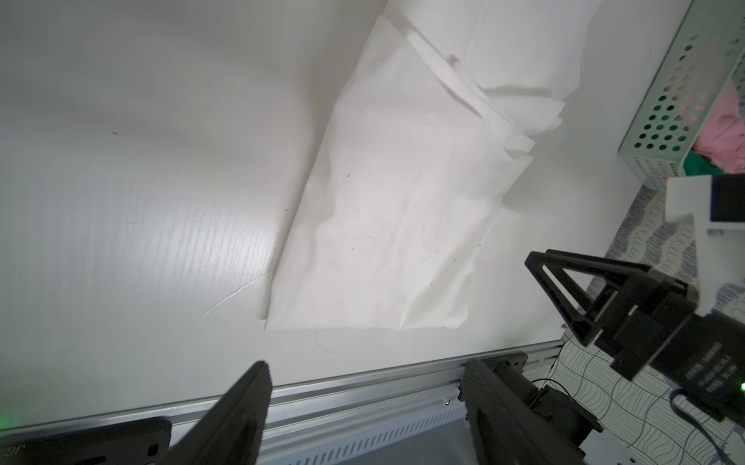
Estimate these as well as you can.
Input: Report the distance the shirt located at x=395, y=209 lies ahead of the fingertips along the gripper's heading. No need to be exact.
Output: 16 centimeters
